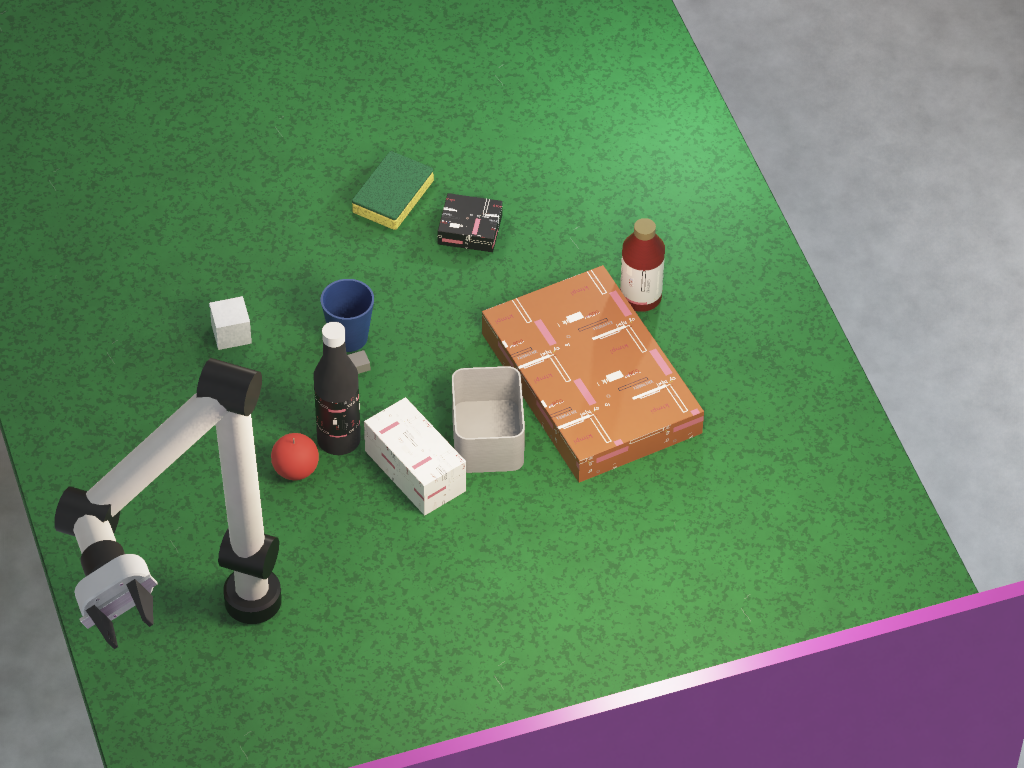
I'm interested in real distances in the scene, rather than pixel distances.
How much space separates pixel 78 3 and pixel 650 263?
1058mm

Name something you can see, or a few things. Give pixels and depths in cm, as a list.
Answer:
- cup (349, 309): 475.0 cm
- bottle (336, 395): 452.3 cm

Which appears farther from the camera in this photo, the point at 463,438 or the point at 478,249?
the point at 478,249

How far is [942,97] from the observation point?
6341mm

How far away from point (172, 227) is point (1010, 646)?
1.390 m

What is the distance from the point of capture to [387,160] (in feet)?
16.188

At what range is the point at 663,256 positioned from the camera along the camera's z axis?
4.727 metres

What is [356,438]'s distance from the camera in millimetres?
4618

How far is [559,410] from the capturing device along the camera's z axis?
4.613 metres

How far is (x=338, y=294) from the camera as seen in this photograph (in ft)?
15.506

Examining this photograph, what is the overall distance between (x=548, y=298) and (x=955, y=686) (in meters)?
0.835

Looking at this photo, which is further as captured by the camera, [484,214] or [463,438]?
[484,214]

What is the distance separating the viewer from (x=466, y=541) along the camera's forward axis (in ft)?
14.876

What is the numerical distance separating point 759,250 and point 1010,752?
2.733 feet

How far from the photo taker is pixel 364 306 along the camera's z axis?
473.2cm

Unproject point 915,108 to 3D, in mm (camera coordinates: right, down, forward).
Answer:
(757, -517, 6322)

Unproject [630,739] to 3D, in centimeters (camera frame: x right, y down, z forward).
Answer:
(14.6, 43.9, 416.3)

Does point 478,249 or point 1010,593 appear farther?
point 478,249
